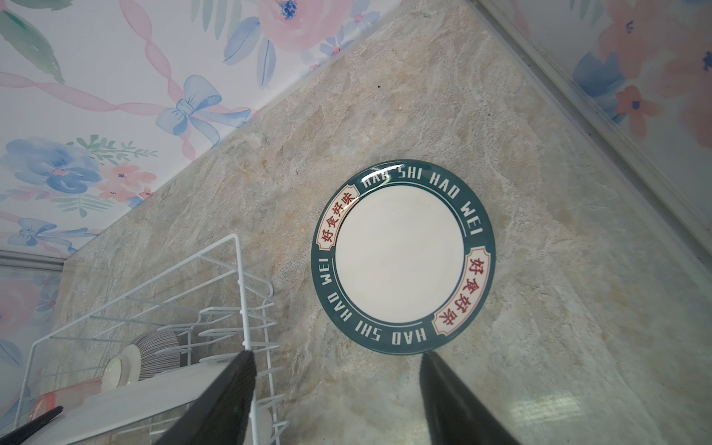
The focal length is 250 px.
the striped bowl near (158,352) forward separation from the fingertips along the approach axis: 17.8 cm
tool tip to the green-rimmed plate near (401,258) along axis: 17.3 cm
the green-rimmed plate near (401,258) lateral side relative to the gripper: Right
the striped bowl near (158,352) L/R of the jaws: Left
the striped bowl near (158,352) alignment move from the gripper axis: Left: 24.9 cm; down: 22.5 cm
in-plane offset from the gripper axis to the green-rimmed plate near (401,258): Right: 7.5 cm; down: 7.4 cm
